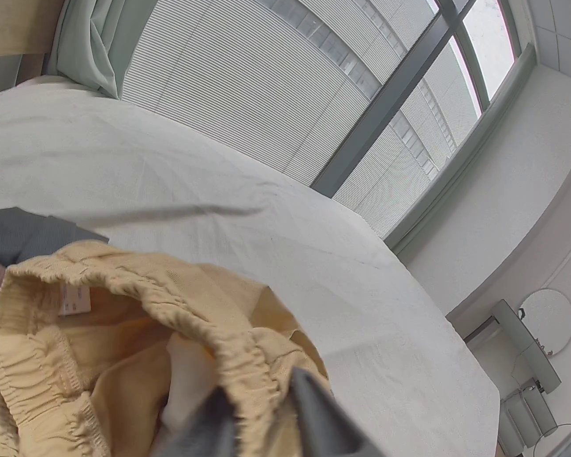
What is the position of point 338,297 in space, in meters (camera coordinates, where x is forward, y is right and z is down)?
(0.467, 0.114, 0.144)

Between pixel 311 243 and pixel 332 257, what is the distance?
7.2cm

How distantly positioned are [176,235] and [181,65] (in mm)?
892

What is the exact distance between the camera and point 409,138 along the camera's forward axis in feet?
4.989

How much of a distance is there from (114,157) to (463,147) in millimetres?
2375

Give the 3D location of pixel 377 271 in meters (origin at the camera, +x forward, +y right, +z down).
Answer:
(0.824, 0.348, 0.154)

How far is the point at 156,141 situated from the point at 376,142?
132.5 centimetres

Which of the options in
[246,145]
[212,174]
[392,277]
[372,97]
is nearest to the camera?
[212,174]

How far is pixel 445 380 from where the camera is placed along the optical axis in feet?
1.516

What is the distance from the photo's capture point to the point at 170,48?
0.732 metres

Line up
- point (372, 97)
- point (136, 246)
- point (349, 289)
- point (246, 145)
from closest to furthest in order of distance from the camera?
point (136, 246) < point (349, 289) < point (246, 145) < point (372, 97)

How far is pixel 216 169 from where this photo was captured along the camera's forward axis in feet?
2.120

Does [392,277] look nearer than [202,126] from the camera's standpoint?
Yes

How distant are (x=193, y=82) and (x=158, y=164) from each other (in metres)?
0.653

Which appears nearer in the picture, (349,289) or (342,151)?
(349,289)

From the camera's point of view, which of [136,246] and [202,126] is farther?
[202,126]

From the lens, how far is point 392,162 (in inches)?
62.83

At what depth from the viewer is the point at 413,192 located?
6.291 feet

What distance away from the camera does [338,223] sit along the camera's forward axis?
105.2cm

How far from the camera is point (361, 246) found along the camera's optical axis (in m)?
0.963

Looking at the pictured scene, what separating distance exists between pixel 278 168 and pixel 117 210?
44.97 inches

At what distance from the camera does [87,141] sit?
0.352 metres

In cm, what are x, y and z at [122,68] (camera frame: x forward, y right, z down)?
(64.4, -59.3, -62.9)
